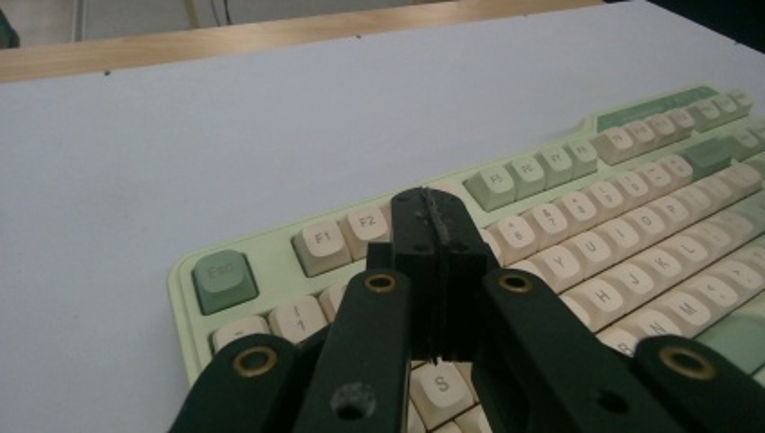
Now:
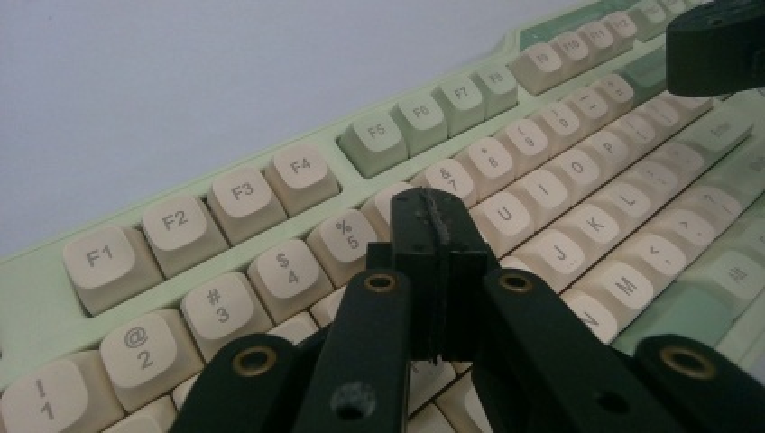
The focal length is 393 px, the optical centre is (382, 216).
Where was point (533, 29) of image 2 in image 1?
[608, 116]
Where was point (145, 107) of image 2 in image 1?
[305, 148]
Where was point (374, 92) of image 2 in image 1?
[474, 153]
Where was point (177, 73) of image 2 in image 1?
[326, 125]
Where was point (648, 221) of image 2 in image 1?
[705, 267]
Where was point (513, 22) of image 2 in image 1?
[585, 108]
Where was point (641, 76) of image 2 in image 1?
[698, 158]
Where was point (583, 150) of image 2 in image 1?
[651, 209]
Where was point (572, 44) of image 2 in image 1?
[641, 129]
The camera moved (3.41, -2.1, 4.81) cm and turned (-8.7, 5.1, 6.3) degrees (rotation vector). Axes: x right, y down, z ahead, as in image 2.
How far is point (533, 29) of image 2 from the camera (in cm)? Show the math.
Same point in image 1: (608, 116)
Lens distortion: small
With the camera's turn undone = (608, 116) rotated by (8.7, -5.1, -6.3) degrees = (559, 33)
Shift in x = 559 - 533 = 26 px
Pixels from centre = 559 - 382 = 177 px
Depth = (focal length * move right - pixels from centre * move ahead) / shift = (393 * 3.41 - 177 * 4.81) / 26 = (1340.13 - 851.37) / 26 = 488.76 / 26 = 18.8 cm
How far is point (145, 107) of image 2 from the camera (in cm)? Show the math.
Same point in image 1: (305, 148)
Lens distortion: small
With the camera's turn undone = (305, 148) rotated by (8.7, -5.1, -6.3) degrees = (253, 94)
Shift in x = 253 - 145 = 108 px
Pixels from centre = 253 - 382 = -129 px
Depth = (focal length * move right - pixels from centre * move ahead) / shift = (393 * 3.41 - (-129) * 4.81) / 108 = (1340.13 - (-620.49)) / 108 = 1960.62 / 108 = 18.2 cm
